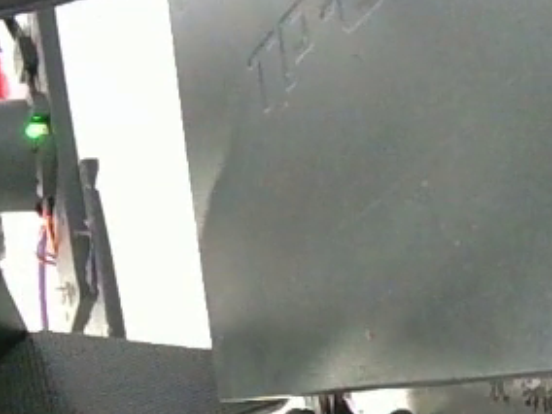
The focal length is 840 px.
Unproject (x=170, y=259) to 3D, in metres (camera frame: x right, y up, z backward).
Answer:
(-0.036, -0.019, -0.299)

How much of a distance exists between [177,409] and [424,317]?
0.10 m

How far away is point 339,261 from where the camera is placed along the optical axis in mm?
112

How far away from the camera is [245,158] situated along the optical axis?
142 millimetres

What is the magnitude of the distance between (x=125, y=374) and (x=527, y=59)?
0.14m

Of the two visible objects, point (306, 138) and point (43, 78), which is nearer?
point (306, 138)

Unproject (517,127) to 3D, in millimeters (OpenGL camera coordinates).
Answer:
(22, 7, -76)

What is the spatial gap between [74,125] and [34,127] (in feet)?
0.08

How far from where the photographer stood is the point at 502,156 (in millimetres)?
78

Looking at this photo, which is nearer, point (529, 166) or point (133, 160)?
point (529, 166)

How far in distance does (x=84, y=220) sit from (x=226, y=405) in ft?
0.98

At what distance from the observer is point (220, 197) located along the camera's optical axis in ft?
0.51

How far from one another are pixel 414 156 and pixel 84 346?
13.6 cm

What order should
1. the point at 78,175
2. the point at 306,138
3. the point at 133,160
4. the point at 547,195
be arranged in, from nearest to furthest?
the point at 547,195
the point at 306,138
the point at 133,160
the point at 78,175

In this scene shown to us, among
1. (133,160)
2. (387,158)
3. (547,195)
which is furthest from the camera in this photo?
(133,160)

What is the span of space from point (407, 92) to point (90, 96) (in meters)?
0.34

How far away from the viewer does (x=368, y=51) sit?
0.333ft

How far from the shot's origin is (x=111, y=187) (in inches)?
15.30

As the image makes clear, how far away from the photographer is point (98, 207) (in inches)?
16.55

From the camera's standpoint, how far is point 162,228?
1.012 ft

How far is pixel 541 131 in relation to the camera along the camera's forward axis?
7.3 centimetres

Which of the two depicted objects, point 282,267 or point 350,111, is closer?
point 350,111

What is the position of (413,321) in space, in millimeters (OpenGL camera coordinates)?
(16, -13, -95)
